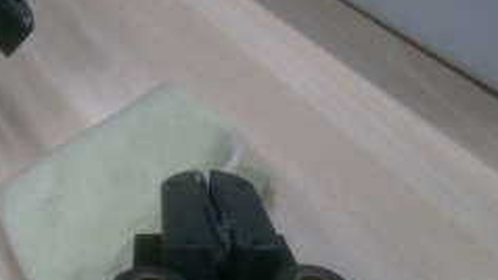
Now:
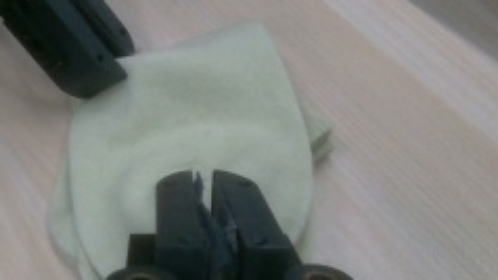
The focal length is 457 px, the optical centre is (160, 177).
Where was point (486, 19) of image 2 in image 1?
[427, 88]
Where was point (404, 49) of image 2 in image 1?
[356, 121]
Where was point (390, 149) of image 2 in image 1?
[351, 226]
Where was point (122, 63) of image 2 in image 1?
moved
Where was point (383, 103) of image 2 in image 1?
[341, 178]
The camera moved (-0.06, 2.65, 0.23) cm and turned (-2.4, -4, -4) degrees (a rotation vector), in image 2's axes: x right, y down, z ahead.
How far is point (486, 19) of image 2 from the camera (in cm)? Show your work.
Same point in image 1: (427, 88)
Lens distortion: small
With the camera's turn undone = (427, 88) rotated by (2.4, 4, 4) degrees = (481, 85)
Shift in y = 85 - 19 = 66 px
Pixels from centre = 85 - 177 = -92 px
Depth = (focal length × move down - pixels from centre × move ahead) / shift = (457 × 2.65 - (-92) × 0.23) / 66 = (1211.05 - (-21.16)) / 66 = 1232.21 / 66 = 18.7 cm
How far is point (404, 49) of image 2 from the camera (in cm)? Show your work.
Same point in image 1: (356, 121)
Lens distortion: small
With the camera's turn undone = (356, 121) rotated by (2.4, 4, 4) degrees = (401, 115)
Shift in y = 115 - 49 = 66 px
Pixels from centre = 115 - 177 = -62 px
Depth = (focal length × move down - pixels from centre × move ahead) / shift = (457 × 2.65 - (-62) × 0.23) / 66 = (1211.05 - (-14.26)) / 66 = 1225.31 / 66 = 18.6 cm
